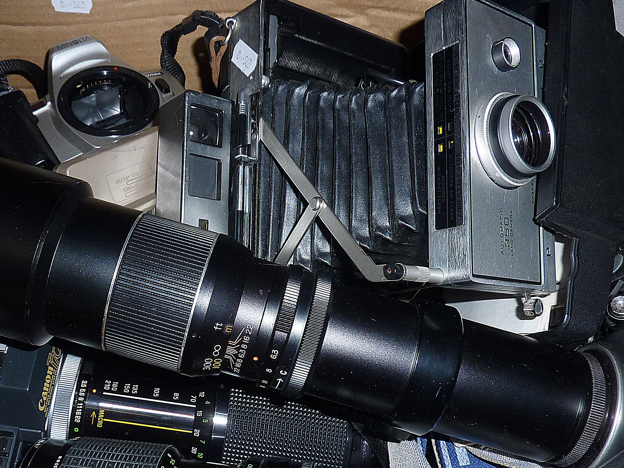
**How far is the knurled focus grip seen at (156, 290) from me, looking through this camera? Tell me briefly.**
Around 36.1 cm.

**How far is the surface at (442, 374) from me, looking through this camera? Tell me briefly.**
Around 37.7 cm.

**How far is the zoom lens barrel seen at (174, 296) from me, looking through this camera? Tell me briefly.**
Around 36.2 cm.

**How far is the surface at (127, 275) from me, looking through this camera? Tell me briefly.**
Around 36.1 cm.

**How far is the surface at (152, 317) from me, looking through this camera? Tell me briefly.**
Around 36.2 cm.

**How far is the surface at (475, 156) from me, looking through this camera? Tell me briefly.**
Around 38.4 cm.

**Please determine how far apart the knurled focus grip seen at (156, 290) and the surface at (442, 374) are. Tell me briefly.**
Just about 13.1 cm.

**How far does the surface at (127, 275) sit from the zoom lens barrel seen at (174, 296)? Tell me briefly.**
Somewhere around 2.2 cm.

